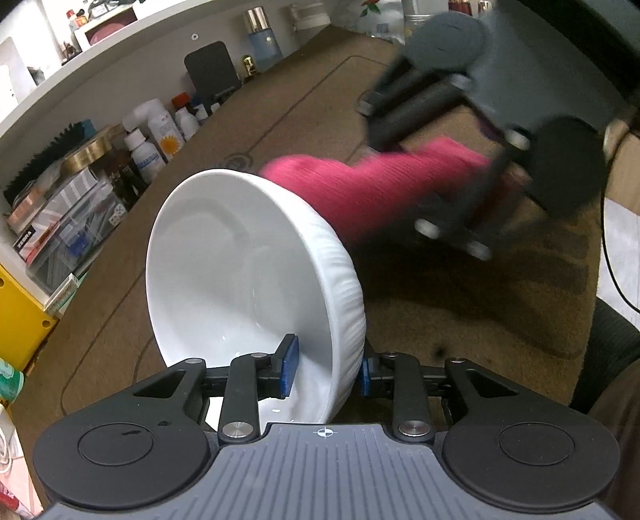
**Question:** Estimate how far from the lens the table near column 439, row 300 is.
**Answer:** 17.4 centimetres

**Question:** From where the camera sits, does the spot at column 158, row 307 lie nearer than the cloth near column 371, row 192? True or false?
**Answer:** False

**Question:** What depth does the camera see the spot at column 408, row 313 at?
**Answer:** 17.4 centimetres

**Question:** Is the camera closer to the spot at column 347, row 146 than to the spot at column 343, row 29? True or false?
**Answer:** True

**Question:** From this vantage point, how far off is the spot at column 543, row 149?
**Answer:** 10.0 centimetres

